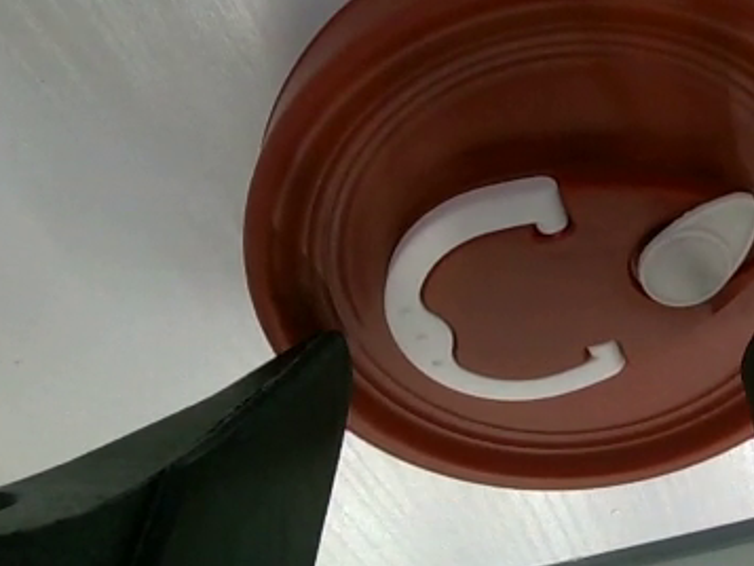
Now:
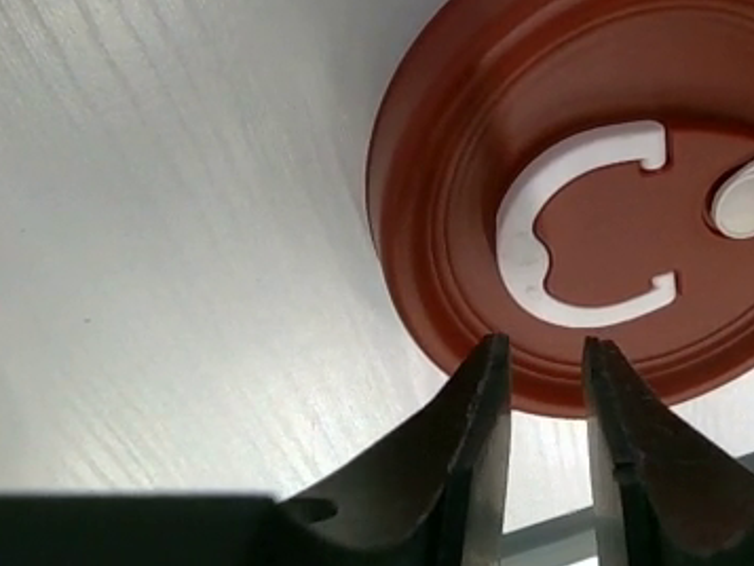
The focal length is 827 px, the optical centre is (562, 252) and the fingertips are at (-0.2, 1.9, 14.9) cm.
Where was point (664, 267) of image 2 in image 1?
[598, 337]
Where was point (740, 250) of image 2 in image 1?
[689, 317]
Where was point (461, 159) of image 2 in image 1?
[323, 231]
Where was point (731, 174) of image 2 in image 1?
[656, 233]
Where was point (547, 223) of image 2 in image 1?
[437, 295]
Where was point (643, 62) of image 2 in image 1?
[522, 109]
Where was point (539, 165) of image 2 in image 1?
[413, 235]
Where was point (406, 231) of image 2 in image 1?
[287, 305]
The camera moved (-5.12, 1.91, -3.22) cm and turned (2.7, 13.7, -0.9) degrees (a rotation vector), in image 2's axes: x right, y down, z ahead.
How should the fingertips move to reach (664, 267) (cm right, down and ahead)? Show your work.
Same point in image 1: (598, 337)
Lens distortion: small
Corrected for the turn = (598, 337) rotated by (-2.7, -13.7, 0.9) degrees = (396, 378)
Disparity in x = 396 - 664 = -268 px
Pixels from centre = 396 - 562 = -166 px
Depth = (focal length * move right - pixels from centre * move ahead) / disparity = (827 * (-5.12) - (-166) * (-3.22)) / (-268) = (-4234.24 - 534.52) / (-268) = -4768.76 / (-268) = 17.8 cm
Right of the camera = (x - centre x) * depth / focal length = (664 - 562) * 17.8 / 827 = 2.2 cm
Down from the camera = (y - centre y) * depth / focal length = (267 - 252) * 17.8 / 827 = 0.3 cm
Offset = (right, down, depth) - fingertips = (2.2, 0.3, 17.8) - (-0.2, 1.9, 14.9) = (2.4, -1.6, 2.9) cm
If I closed now, would that point be between the fingertips? no
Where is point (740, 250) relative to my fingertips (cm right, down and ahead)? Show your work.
Same point in image 1: (689, 317)
Lens distortion: small
Corrected for the turn = (689, 317) rotated by (-2.7, -13.7, 0.9) degrees = (489, 356)
Disparity in x = 489 - 740 = -251 px
Pixels from centre = 489 - 562 = -73 px
Depth = (focal length * move right - pixels from centre * move ahead) / disparity = (827 * (-5.12) - (-73) * (-3.22)) / (-251) = (-4234.24 - 235.06) / (-251) = -4469.3 / (-251) = 17.8 cm
Right of the camera = (x - centre x) * depth / focal length = (740 - 562) * 17.8 / 827 = 3.8 cm
Down from the camera = (y - centre y) * depth / focal length = (250 - 252) * 17.8 / 827 = 0.0 cm
Offset = (right, down, depth) - fingertips = (3.8, 0.0, 17.8) - (-0.2, 1.9, 14.9) = (4.0, -1.9, 2.9) cm
If I closed now, would that point be between the fingertips? no
